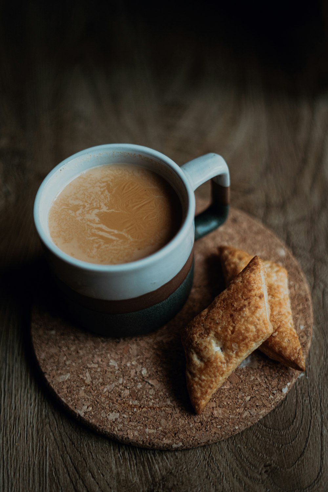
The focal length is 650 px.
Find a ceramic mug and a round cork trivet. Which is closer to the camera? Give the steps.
Ceramic mug: pixel (143, 276), depth ~ 38.0 cm
Round cork trivet: pixel (157, 358), depth ~ 42.6 cm
Depths: 38.0 < 42.6
Closer: ceramic mug
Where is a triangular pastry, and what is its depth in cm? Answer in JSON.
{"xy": [226, 333], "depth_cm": 39.8}
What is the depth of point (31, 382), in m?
0.441
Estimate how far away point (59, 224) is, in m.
0.404
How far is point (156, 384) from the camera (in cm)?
41.5
